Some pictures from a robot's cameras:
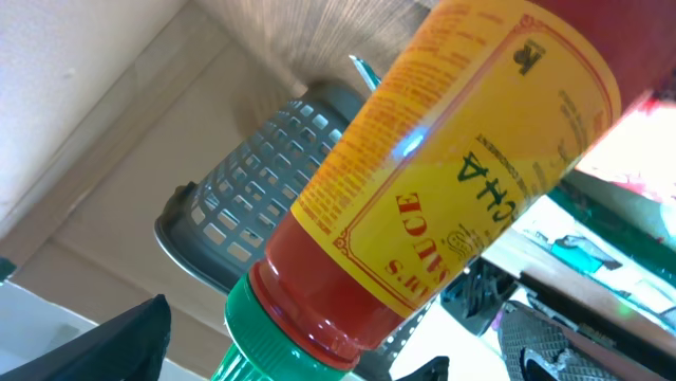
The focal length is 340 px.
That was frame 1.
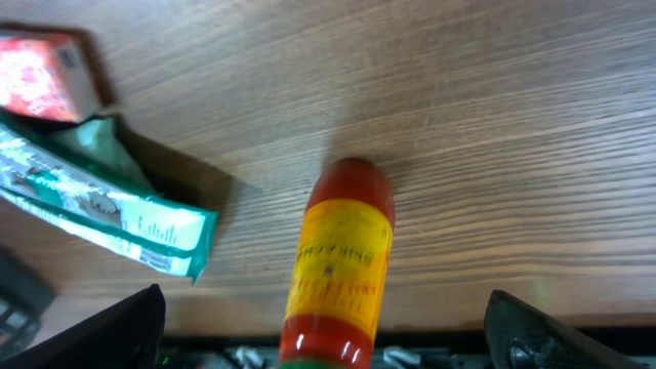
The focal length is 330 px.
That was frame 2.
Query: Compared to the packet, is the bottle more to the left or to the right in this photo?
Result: right
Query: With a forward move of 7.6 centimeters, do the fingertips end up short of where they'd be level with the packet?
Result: yes
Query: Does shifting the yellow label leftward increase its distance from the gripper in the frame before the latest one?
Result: no
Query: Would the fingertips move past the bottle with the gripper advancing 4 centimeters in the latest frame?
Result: no
